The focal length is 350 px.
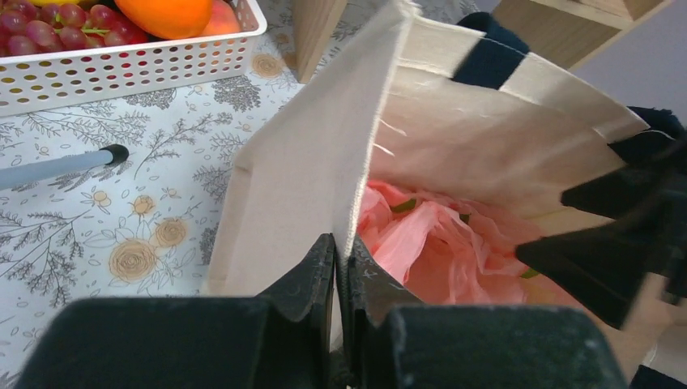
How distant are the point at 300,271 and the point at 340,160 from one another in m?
0.064

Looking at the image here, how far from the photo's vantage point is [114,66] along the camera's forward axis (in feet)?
1.082

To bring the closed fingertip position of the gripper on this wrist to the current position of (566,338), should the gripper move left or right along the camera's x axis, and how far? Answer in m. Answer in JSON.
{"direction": "right", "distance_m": 0.023}

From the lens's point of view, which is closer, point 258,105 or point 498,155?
point 498,155

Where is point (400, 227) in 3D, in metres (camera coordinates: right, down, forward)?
(0.047, 0.025, 0.299)

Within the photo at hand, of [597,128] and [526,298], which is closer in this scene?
[597,128]

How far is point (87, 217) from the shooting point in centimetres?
32.7

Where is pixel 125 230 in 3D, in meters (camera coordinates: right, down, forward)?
(-0.213, 0.031, 0.336)

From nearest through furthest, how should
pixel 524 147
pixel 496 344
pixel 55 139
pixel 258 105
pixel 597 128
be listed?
pixel 496 344, pixel 597 128, pixel 524 147, pixel 55 139, pixel 258 105

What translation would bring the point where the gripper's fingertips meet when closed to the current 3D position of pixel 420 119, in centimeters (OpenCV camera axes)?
(5.4, -7.3, 9.0)

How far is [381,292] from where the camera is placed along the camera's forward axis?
0.085 metres

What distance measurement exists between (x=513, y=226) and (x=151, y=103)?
0.426 m

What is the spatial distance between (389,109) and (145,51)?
256 mm

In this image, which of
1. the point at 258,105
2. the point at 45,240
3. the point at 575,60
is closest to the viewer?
the point at 45,240

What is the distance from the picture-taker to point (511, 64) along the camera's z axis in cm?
18.4

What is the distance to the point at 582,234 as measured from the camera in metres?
0.218

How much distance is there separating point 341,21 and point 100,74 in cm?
35.5

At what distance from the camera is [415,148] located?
0.949ft

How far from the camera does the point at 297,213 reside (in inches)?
7.14

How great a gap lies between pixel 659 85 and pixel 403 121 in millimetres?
581

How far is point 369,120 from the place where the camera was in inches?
5.42

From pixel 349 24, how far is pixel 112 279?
47.9cm

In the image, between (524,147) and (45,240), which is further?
(45,240)

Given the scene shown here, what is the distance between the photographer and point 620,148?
26.5 cm

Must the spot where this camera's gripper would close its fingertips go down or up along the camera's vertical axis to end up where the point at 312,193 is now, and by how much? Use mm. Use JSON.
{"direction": "up", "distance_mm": 21}

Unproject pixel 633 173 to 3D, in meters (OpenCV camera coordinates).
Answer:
(0.224, -0.019, 0.267)

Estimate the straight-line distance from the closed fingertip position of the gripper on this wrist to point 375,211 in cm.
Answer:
20.7
